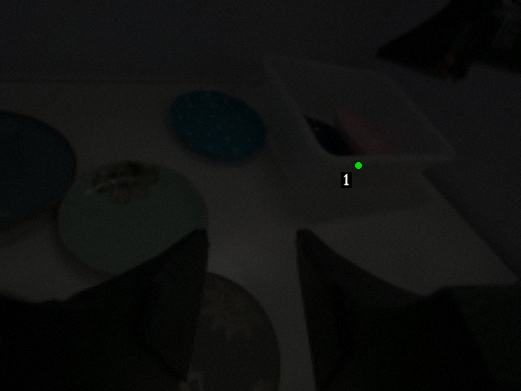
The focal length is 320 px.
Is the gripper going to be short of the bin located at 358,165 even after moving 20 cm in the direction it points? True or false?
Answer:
True.
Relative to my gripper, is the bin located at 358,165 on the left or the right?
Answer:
Right.
